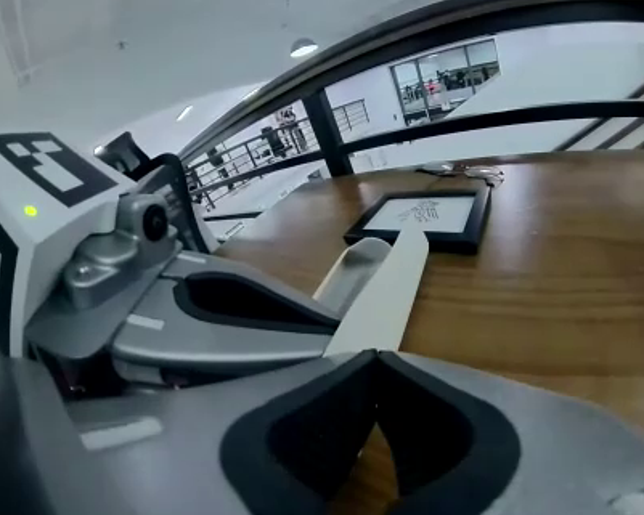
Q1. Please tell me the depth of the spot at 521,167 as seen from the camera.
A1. It's roughly 25.1 cm from the lens.

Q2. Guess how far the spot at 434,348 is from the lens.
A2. Around 13.6 cm.

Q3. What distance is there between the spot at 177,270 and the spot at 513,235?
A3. Approximately 25.4 cm.

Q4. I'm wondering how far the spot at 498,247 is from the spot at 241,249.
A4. Approximately 38.5 cm.

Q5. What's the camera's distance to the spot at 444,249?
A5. 19.8 cm from the camera.

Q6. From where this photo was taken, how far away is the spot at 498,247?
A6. 17.1 cm, roughly.

